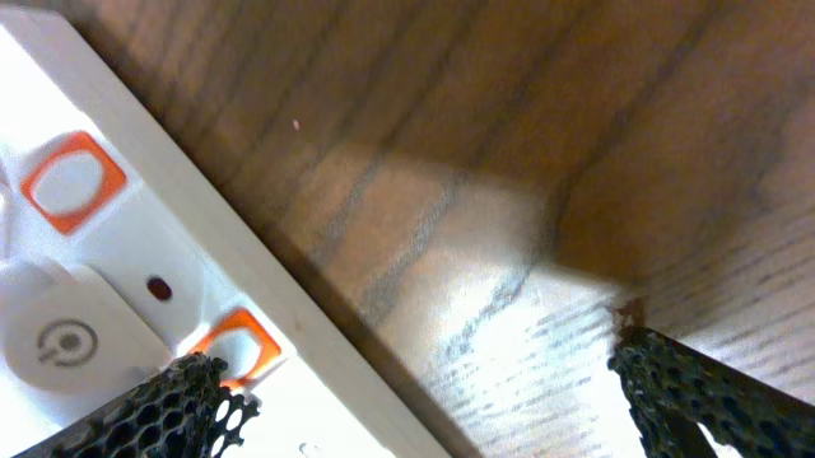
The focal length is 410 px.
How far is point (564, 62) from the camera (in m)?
0.079
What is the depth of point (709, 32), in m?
0.071
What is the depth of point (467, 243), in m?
0.098
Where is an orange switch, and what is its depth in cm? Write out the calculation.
Location: (78, 178)
Endpoints: (42, 213), (105, 153)
Apparent size = sqrt((105 - 42)**2 + (213 - 153)**2) = 87 px
Physical size ~ 2.0 cm
Distance = focal length * physical size / apparent size = 410 * 2.0 / 87 = 9.4 cm
